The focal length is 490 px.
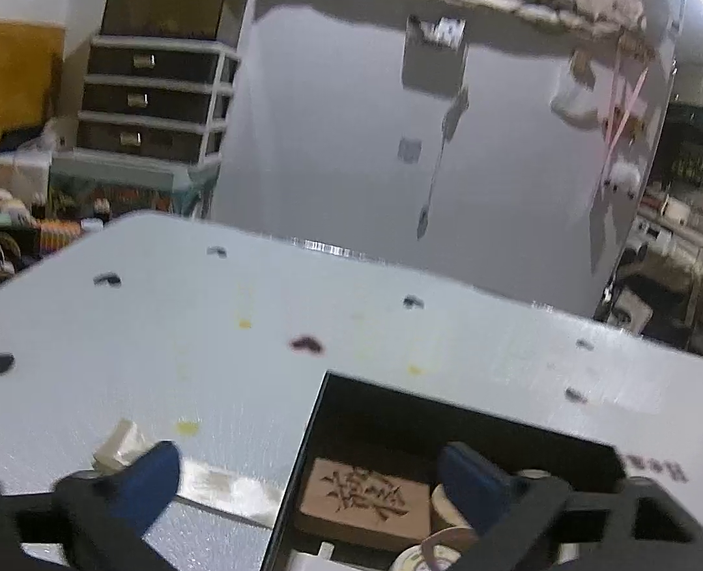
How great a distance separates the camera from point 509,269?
1.27 m

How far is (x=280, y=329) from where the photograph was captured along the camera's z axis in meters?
0.45

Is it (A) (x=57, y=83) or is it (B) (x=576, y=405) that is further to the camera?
(A) (x=57, y=83)

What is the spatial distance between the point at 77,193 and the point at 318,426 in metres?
0.94

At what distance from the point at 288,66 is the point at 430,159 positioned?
0.43 metres

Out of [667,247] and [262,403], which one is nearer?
[262,403]

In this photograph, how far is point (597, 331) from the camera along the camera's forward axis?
67.8 centimetres

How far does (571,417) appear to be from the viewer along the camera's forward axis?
1.403ft

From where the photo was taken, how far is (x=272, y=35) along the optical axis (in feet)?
3.62

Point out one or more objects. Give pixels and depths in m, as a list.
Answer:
- round tape roll (423,565): 0.213 m
- carved brown wooden block (363,499): 0.247 m
- black open box (449,415): 0.274 m
- white table (182,330): 0.403 m

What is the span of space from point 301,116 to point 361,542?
3.655 ft

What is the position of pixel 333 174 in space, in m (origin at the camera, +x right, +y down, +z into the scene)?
(-0.044, -0.286, 1.226)

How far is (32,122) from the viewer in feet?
3.48

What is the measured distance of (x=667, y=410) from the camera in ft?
1.62

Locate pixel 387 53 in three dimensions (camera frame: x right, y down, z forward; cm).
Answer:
(9.8, -57.6, 110.8)

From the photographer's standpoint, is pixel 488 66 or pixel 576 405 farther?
pixel 488 66

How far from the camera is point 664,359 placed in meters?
0.65

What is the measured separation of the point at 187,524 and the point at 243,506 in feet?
0.12
